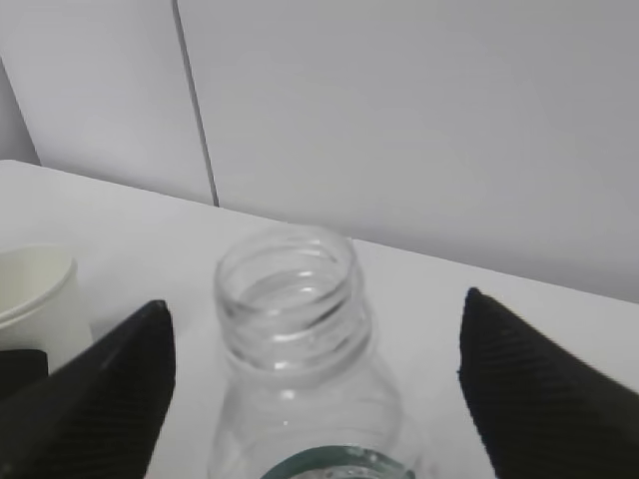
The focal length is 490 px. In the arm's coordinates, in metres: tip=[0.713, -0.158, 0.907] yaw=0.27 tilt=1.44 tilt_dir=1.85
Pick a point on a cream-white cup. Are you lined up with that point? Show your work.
Cream-white cup: pixel (43, 314)
Spot straight below the gripper: below the picture
Error right in the picture ≈ -0.143 m
Error up in the picture ≈ 0.102 m
Picture right, in the arm's axes = (cos(yaw), sin(yaw)) = (cos(0.27), sin(0.27)) = (0.964, 0.267)
Picture up, in the arm's axes = (-sin(yaw), cos(yaw)) = (-0.267, 0.964)
Move = error right × picture right + error up × picture up = -0.143 × (0.964, 0.267) + 0.102 × (-0.267, 0.964) = (-0.165, 0.060) m
New position = tip + move = (0.713, -0.158) + (-0.165, 0.060) = (0.548, -0.098) m
Length of the move = √((-0.165)² + 0.060²) = 0.176 m
Lined up (within 0.02 m)? 0.176 ≥ 0.02, so no
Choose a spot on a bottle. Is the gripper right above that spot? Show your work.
Bottle: pixel (314, 409)
Spot straight below the gripper: below the picture
Error right in the picture ≈ -0.012 m
Error up in the picture ≈ 0.089 m
Picture right, in the arm's axes = (cos(yaw), sin(yaw)) = (cos(0.27), sin(0.27)) = (0.964, 0.267)
Picture up, in the arm's axes = (-sin(yaw), cos(yaw)) = (-0.267, 0.964)
Move = error right × picture right + error up × picture up = -0.012 × (0.964, 0.267) + 0.089 × (-0.267, 0.964) = (-0.035, 0.083) m
New position = tip + move = (0.713, -0.158) + (-0.035, 0.083) = (0.678, -0.075) m
Length of the move = √((-0.035)² + 0.083²) = 0.090 m
Lined up (within 0.02 m)? 0.090 ≥ 0.02, so no
